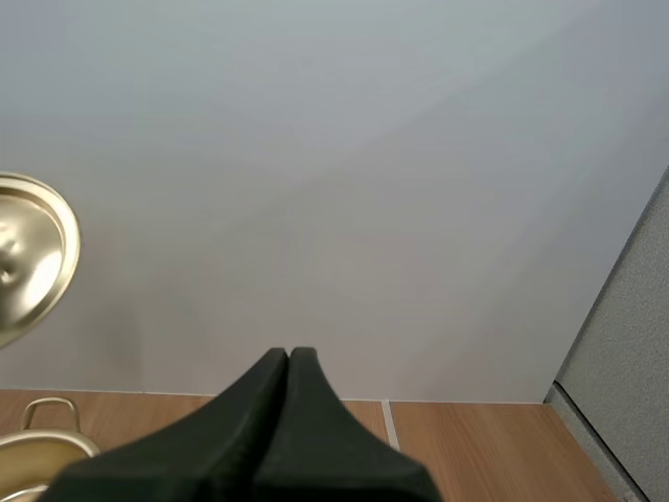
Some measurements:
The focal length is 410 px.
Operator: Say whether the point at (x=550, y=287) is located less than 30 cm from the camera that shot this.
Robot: No
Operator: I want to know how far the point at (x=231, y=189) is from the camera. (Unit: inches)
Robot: The camera sees the point at (x=231, y=189) at a depth of 16.9 in.
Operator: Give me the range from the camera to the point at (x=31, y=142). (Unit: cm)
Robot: From the lens, the point at (x=31, y=142) is about 39.3 cm away.
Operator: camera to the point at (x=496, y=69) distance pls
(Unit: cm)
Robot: From the lens, the point at (x=496, y=69) is about 38.1 cm away.
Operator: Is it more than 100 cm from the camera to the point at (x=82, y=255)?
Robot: No
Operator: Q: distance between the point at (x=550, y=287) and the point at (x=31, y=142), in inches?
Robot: Going straight from the point at (x=550, y=287) to the point at (x=31, y=142) covers 23.9 in.
